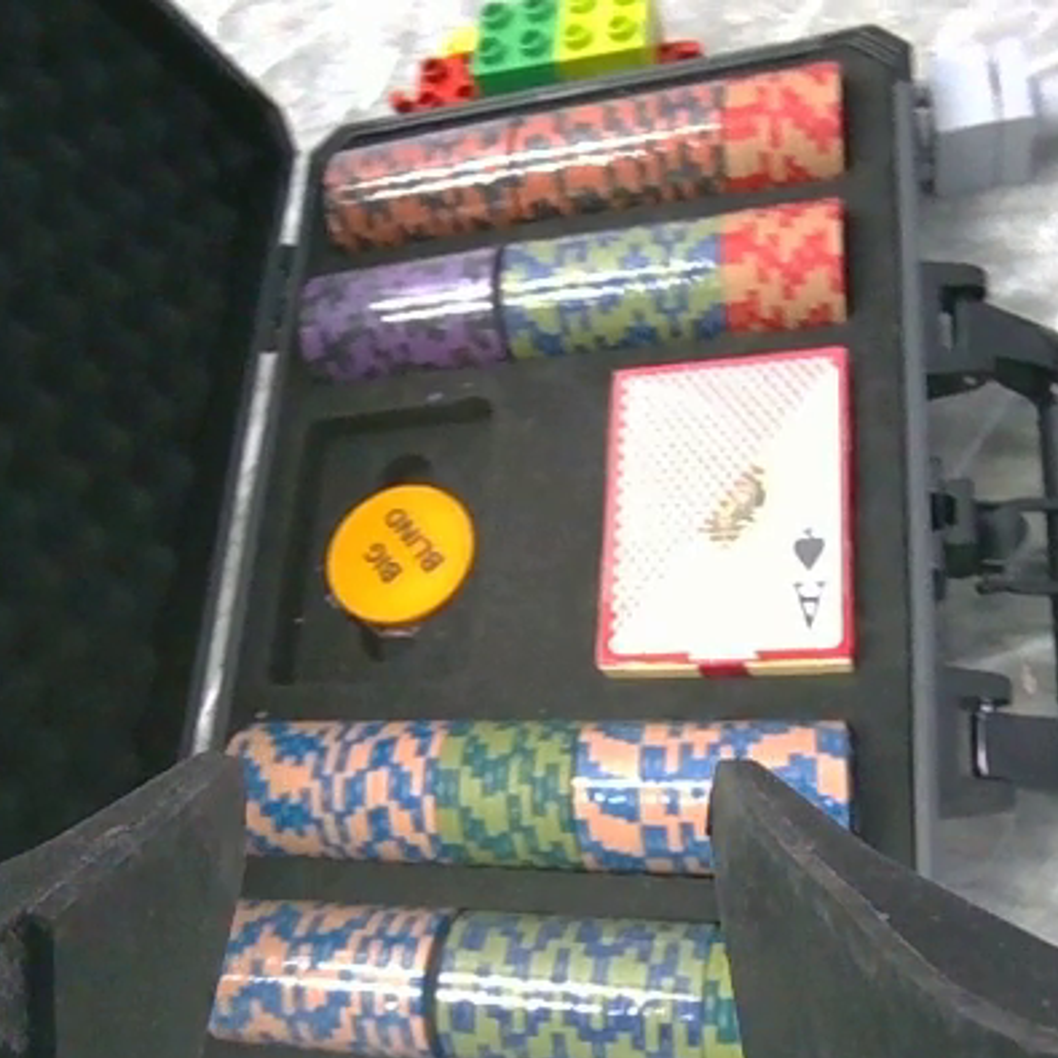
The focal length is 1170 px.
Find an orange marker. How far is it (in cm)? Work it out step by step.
Position in the image: (400, 550)
Opposite edges: (334, 599), (466, 511)
Apparent size = sqrt((466 - 334)^2 + (599 - 511)^2) = 159 px
Real size ≈ 5.0 cm
Distance = focal length * real size / apparent size = 1170 * 5.0 / 159 = 36.8 cm
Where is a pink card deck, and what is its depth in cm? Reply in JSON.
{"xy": [721, 510], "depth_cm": 31.3}
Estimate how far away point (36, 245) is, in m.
0.342
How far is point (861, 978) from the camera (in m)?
0.086
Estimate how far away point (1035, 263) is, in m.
0.374
